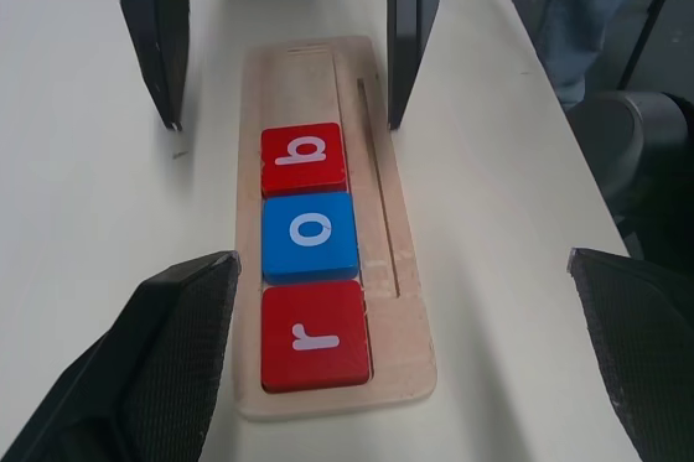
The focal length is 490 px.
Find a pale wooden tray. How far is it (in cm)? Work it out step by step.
Location: (398, 294)
Opposite edges: (237, 237), (407, 215)
Size in pixels = √((407 − 237)² + (237 − 215)²) = 171 px
True size ≈ 5.6 cm
Depth = focal length × true size ÷ size in pixels = 490 × 5.6 ÷ 171 = 16.0 cm
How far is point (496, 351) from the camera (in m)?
0.140
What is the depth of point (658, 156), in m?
0.321
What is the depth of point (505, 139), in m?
0.188
